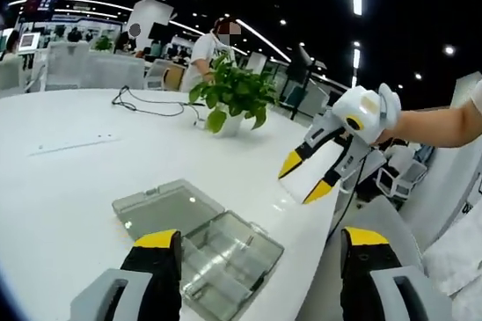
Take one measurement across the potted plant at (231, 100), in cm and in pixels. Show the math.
Physical size ≈ 26.9 cm
Edges: (208, 130), (254, 73)
Size in pixels = sqrt((254 - 208)^2 + (130 - 73)^2) = 73 px
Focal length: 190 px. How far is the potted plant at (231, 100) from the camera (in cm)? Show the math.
Distance = focal length * physical size / size in pixels = 190 * 26.9 / 73 = 70.0 cm
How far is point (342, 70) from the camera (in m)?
4.911
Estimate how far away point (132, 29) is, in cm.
259.4
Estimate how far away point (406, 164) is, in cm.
172.0
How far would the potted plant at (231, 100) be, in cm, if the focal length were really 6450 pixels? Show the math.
Distance = focal length * physical size / size in pixels = 6450 * 26.9 / 73 = 2376.8 cm
